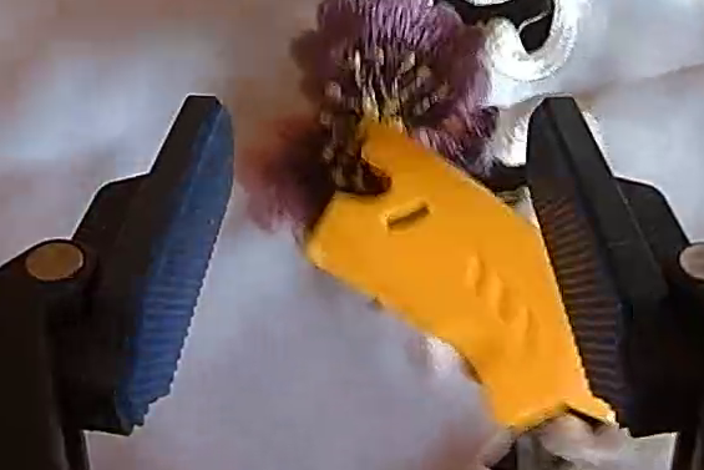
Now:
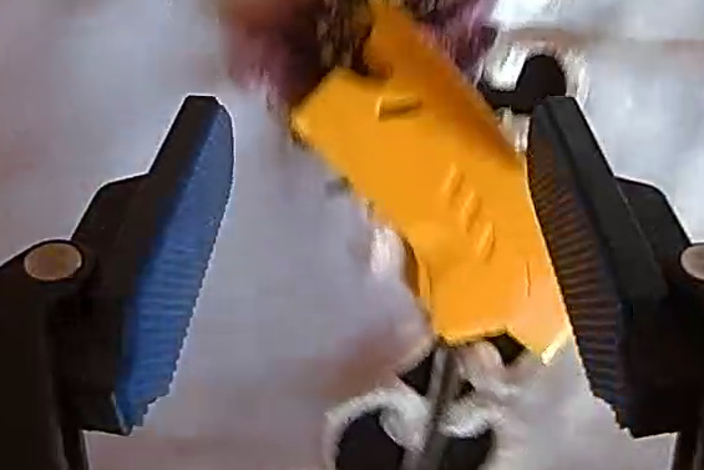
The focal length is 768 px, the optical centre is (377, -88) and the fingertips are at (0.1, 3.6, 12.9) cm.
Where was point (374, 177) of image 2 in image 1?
[399, 288]
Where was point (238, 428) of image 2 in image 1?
out of view
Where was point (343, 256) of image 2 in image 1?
[402, 362]
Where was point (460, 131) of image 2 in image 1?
[472, 222]
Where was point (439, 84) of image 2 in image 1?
[442, 182]
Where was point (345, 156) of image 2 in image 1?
[367, 274]
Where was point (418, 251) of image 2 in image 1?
[461, 346]
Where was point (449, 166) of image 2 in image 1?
[469, 259]
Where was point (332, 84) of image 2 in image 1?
[335, 208]
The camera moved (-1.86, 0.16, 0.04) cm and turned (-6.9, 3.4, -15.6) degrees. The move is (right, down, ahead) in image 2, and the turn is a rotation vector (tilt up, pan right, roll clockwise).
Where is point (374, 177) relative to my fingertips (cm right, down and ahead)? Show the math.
Match in image 1: (399, 288)
Lens distortion: significant, but it mostly cancels in the depth
With the camera's turn undone = (399, 288) rotated by (6.9, -3.4, 15.6) degrees = (269, 168)
Parallax in x = 269 - 374 = -105 px
Pixels from centre = 269 - 377 = -108 px
Depth = (focal length × move right - pixels from centre × move ahead) / parallax = (768 × (-1.86) - (-108) × 0.04) / (-105) = (-1428.48 - (-4.32)) / (-105) = -1424.16 / (-105) = 13.6 cm
Right of the camera ≈ -0.1 cm
Down from the camera ≈ 4.9 cm
Offset = (right, down, depth) - fingertips = (-0.1, 4.9, 13.6) - (0.1, 3.6, 12.9) = (-0.2, 1.3, 0.7) cm
Would the fingertips close on that exact spot? maybe
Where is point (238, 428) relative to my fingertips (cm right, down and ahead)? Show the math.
Match in image 1: out of view, so can't triangulate
Depth ≈ 13.4 cm
Right of the camera ≈ -2.9 cm
Down from the camera ≈ 10.9 cm
Offset = (right, down, depth) - fingertips = (-2.9, 10.9, 13.4) - (0.1, 3.6, 12.9) = (-3.0, 7.3, 0.5) cm
Would the fingertips close on that exact spot? no
